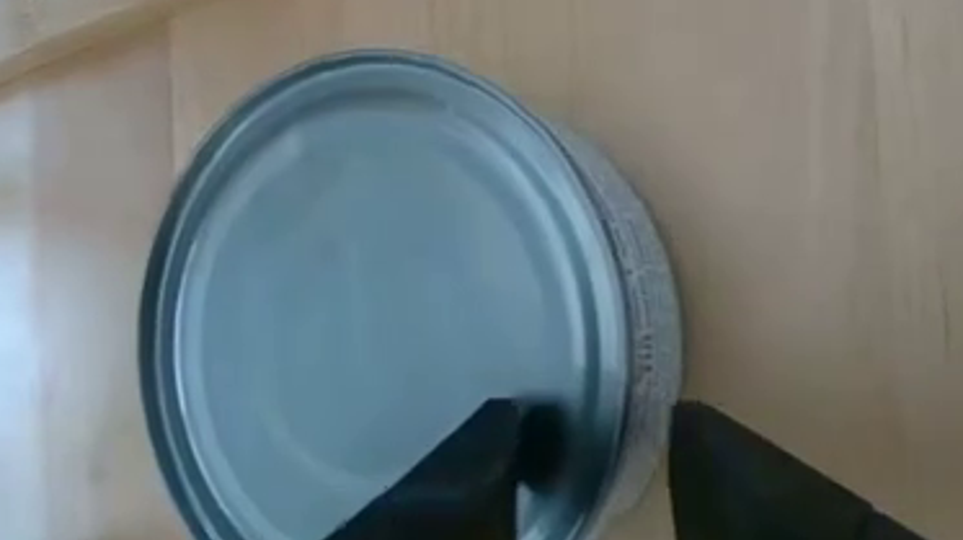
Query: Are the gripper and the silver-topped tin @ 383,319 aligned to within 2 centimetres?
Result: nope
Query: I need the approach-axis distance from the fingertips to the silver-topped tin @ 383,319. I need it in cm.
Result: 1.1
